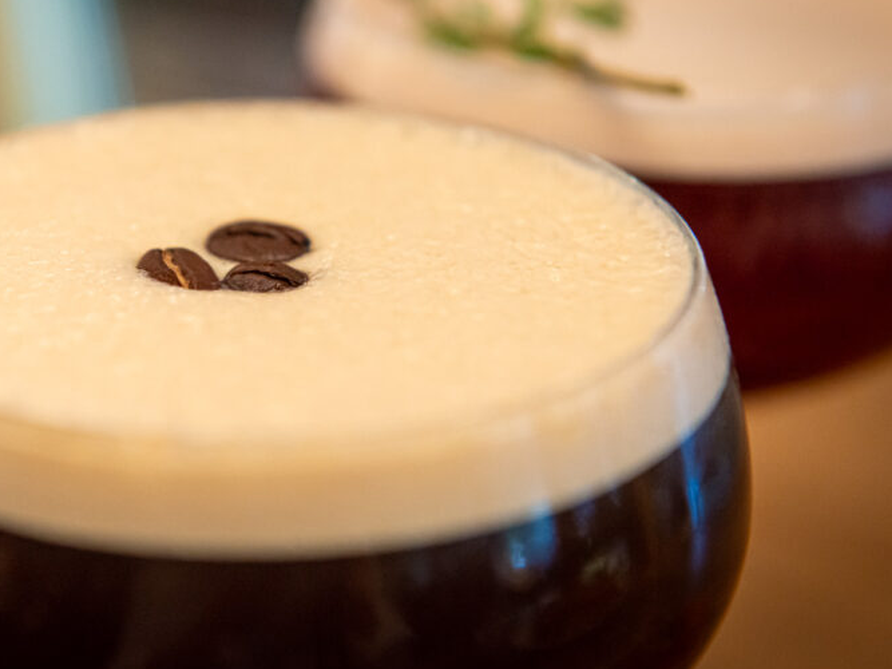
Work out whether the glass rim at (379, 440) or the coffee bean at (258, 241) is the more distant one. Between the glass rim at (379, 440) and the coffee bean at (258, 241), the greater distance from the camera belongs to the coffee bean.
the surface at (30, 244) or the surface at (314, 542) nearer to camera When the surface at (30, 244) and the surface at (314, 542) are compared by distance to the camera, the closer is the surface at (314, 542).
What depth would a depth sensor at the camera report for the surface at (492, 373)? The depth of the surface at (492, 373) is 20.9 centimeters.
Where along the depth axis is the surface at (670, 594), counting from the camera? The z-distance from the camera to the surface at (670, 594) is 22.0 centimeters.
